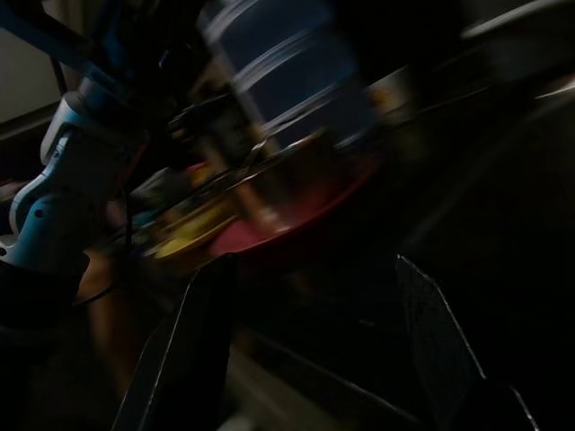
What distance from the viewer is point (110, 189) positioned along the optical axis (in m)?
0.28

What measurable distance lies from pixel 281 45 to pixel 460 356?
2.156 feet

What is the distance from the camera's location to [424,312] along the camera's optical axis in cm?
8.7

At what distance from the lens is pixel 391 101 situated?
0.66 meters

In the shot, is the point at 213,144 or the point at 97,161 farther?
the point at 213,144

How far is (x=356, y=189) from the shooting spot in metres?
0.33

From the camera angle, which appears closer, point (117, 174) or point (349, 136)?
point (117, 174)

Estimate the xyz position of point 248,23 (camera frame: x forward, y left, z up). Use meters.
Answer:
(0.641, 0.067, 0.327)

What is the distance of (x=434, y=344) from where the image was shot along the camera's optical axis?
0.265ft

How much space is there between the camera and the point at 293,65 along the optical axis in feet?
2.13

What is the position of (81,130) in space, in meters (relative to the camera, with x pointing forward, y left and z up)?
(0.259, 0.146, 0.056)

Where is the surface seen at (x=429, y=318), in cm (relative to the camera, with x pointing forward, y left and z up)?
(8.4, -3.3, -2.6)

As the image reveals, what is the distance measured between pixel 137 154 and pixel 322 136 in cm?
17.7

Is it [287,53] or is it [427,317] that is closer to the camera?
[427,317]

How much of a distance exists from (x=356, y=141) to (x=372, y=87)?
101 mm

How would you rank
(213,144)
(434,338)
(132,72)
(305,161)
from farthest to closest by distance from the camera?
1. (213,144)
2. (305,161)
3. (132,72)
4. (434,338)

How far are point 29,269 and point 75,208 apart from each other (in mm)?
53

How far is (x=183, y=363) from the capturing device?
64 millimetres

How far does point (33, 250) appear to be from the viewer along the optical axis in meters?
0.26

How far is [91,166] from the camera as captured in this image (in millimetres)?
267

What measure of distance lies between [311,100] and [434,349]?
0.62 metres

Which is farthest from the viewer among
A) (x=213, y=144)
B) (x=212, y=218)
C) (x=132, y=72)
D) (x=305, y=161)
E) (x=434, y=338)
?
(x=213, y=144)

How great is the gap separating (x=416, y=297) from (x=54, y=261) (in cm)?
26.6
